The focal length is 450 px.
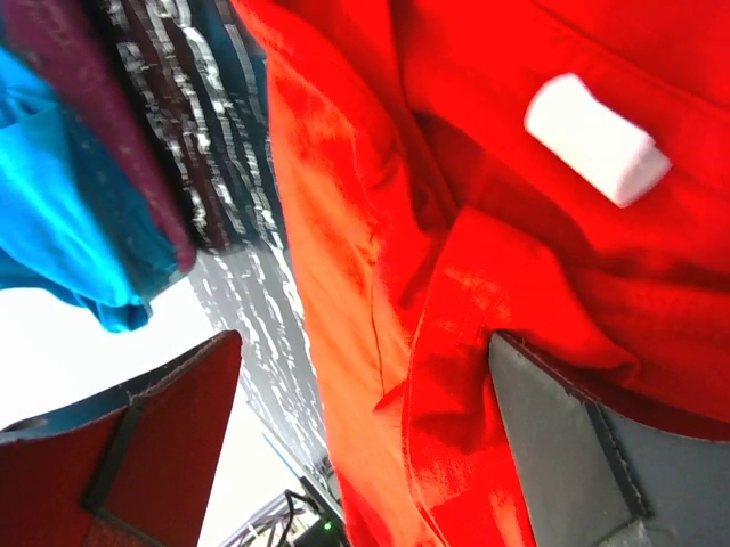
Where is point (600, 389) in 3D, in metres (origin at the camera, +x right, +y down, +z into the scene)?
(0.047, 0.023, 0.091)

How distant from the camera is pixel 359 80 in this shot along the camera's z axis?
126 millimetres

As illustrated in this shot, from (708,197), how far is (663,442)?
0.05 metres

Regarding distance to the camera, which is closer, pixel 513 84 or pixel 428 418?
pixel 513 84

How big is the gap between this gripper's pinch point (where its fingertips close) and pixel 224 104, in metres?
0.17

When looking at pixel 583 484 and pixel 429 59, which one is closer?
pixel 583 484

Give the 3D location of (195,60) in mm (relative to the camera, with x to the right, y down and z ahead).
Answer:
(-98, -123, 249)

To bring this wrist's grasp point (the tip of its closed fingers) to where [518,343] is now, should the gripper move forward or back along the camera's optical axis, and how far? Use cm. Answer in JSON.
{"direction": "back", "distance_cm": 2.5}

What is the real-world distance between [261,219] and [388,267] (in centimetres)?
16.9

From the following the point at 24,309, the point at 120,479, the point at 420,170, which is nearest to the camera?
the point at 120,479

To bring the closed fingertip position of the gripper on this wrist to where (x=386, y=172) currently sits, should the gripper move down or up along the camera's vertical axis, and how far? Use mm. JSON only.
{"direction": "up", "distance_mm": 50}

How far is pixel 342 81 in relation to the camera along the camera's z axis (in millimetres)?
126

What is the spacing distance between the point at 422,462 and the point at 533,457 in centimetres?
4.3

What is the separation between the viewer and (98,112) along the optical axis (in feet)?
1.24

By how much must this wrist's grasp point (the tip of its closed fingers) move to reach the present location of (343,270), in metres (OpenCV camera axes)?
(-0.009, -0.023, 0.038)

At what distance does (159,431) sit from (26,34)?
39.2 centimetres

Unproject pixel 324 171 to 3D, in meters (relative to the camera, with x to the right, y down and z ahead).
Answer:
(-0.016, -0.038, 0.158)

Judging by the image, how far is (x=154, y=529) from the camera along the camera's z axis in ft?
0.29

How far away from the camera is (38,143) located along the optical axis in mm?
302

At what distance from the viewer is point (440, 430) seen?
5.58 inches

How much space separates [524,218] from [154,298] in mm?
430

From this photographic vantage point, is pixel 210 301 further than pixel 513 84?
Yes

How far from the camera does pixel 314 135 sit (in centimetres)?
15.2

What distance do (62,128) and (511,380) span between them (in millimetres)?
345

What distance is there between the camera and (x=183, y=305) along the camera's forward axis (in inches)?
28.20

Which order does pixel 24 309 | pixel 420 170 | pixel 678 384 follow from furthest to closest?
1. pixel 24 309
2. pixel 420 170
3. pixel 678 384

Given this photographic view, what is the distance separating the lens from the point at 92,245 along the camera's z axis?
1.155 feet
